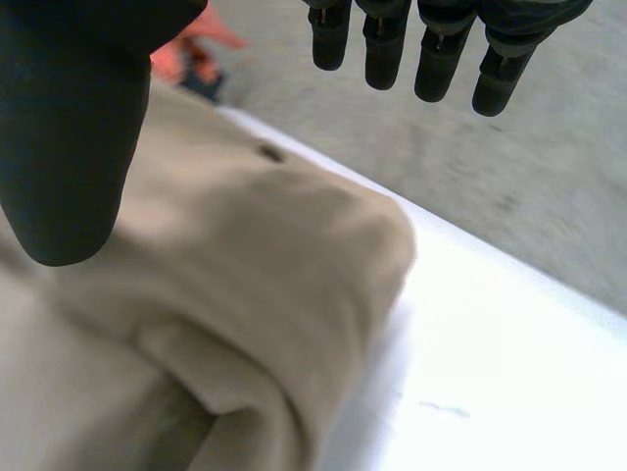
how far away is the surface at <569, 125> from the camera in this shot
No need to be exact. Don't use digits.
twenty-three inches
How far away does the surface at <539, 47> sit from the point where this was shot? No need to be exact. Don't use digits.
twenty-three inches
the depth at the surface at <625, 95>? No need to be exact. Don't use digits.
twenty-one inches
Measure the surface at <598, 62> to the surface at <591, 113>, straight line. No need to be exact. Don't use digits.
three inches
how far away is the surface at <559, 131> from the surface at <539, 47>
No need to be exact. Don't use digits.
five inches
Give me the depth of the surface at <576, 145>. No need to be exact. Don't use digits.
twenty-three inches
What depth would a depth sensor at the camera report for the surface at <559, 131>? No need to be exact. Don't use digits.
twenty-three inches
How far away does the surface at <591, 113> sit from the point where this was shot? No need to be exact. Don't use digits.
twenty-two inches
